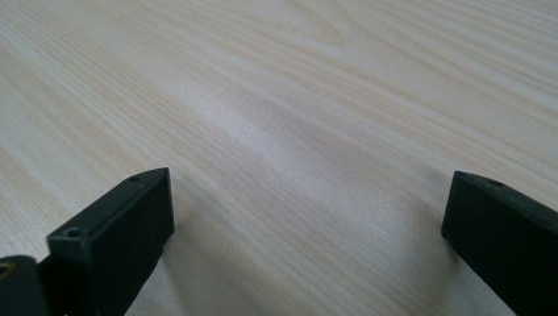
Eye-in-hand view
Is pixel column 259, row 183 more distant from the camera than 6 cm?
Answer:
Yes.
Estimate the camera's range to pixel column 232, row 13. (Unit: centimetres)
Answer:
14.9 cm.
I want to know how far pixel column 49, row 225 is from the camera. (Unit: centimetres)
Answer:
9.9 cm.
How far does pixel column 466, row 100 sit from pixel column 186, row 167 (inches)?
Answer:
4.8 in.
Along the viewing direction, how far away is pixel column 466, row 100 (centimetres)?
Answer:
12.4 cm.
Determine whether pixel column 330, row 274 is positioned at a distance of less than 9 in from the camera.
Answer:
Yes.
